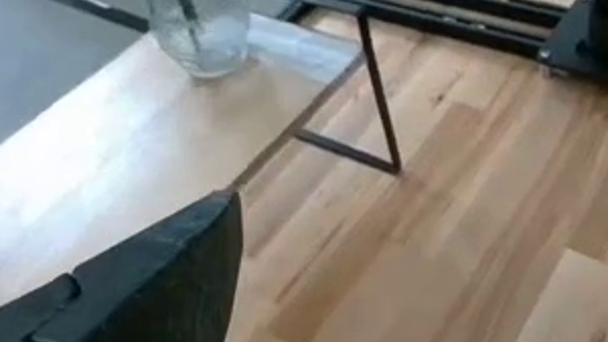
From where this photo was taken, how far away is the surface at (296, 237)?
A) 81.1 centimeters B) 113.6 centimeters C) 57.9 centimeters D) 159.0 centimeters

C) 57.9 centimeters

From where this photo was taken, how far away is the surface at (367, 100)?
A) 67.5 centimeters B) 13.4 centimeters C) 22.9 centimeters D) 39.3 centimeters

A) 67.5 centimeters

From where this photo was taken, how far away is the surface at (138, 31)?
A) 251.6 centimeters B) 62.3 centimeters C) 125.2 centimeters

A) 251.6 centimeters

From where this photo was taken, how far away is the surface at (29, 160)?
A) 423.9 centimeters B) 207.6 centimeters C) 101.7 centimeters D) 49.8 centimeters

D) 49.8 centimeters

From where this photo was taken, how far away is the surface at (515, 102)?
A) 28.4 centimeters B) 62.2 centimeters

B) 62.2 centimeters

From where this photo was taken, how far away is the surface at (296, 83)?
A) 48.5 centimeters B) 100.3 centimeters C) 11.3 centimeters D) 23.5 centimeters

A) 48.5 centimeters

what's the real distance the surface at (485, 57) to the surface at (296, 83)
A) 56.2 centimeters B) 27.8 centimeters

B) 27.8 centimeters

Give the depth of the surface at (485, 57) relative to the camera.
A) 67.4 centimeters B) 211.7 centimeters C) 38.0 centimeters D) 119.4 centimeters

A) 67.4 centimeters

